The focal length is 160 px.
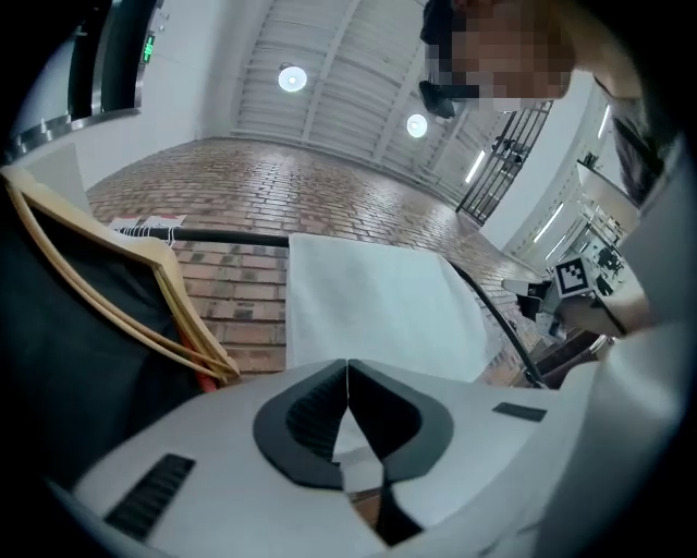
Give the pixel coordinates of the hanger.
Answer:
(180, 298)

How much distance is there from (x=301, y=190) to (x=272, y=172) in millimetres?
412

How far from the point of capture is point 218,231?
260 millimetres

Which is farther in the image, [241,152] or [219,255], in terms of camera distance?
[241,152]

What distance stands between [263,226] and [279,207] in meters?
0.209

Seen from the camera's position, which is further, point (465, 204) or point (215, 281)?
point (465, 204)

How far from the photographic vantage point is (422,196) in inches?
112.50

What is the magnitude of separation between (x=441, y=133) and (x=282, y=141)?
176.60 inches

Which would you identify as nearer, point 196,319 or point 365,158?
point 196,319

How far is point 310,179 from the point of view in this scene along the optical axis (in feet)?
4.291

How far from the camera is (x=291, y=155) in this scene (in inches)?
76.78

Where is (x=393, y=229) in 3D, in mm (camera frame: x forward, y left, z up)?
(1060, -312, 296)

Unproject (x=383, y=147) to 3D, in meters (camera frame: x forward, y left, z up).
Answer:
(3.743, -0.991, 3.392)

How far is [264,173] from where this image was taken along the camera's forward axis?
109.6cm

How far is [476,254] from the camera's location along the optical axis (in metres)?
1.498

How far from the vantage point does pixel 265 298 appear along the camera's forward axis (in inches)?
16.41

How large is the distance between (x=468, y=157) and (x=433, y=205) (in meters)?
3.949

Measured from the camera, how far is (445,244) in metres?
1.265
